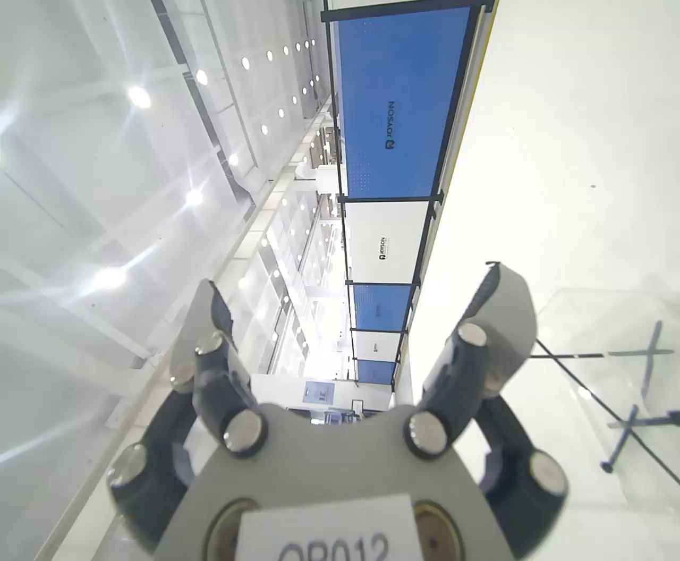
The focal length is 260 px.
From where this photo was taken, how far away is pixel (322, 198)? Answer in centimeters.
Roughly 926.6 cm from the viewpoint.
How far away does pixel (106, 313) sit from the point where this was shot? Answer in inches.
173.7 in from the camera.
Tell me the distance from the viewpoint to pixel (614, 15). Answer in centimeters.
Around 15.0 cm.
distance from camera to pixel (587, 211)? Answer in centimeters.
Approximately 17.0 cm.
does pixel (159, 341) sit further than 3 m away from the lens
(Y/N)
Y
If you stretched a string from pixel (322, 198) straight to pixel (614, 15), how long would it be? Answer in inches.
Best guess: 374.6 in.
